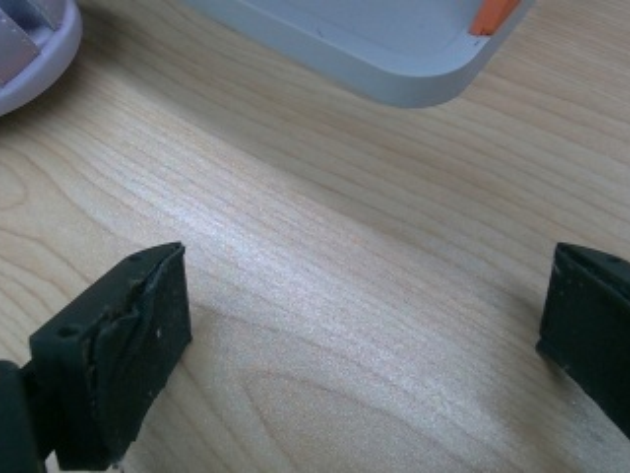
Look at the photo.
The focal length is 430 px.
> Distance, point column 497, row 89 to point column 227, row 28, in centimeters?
9.5 centimeters.
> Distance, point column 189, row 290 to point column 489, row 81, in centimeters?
11.2 centimeters.
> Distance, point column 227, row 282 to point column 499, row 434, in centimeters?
6.9 centimeters.
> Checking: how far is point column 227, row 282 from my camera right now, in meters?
0.106 meters.
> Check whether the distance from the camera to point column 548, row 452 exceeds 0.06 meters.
Yes.
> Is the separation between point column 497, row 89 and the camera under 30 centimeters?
Yes.
